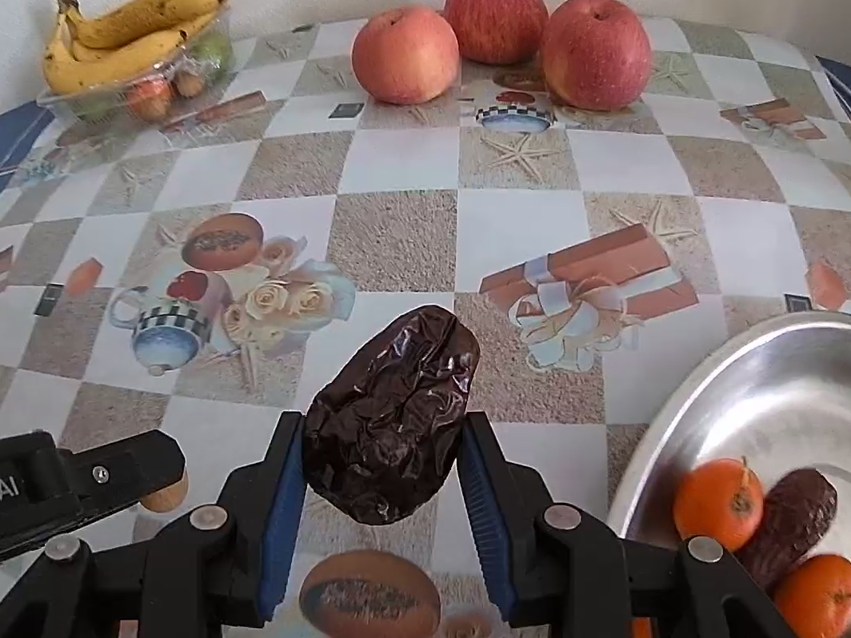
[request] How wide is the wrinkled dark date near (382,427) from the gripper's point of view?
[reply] 0.034 metres
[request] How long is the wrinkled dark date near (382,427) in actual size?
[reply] Somewhere around 0.053 metres.
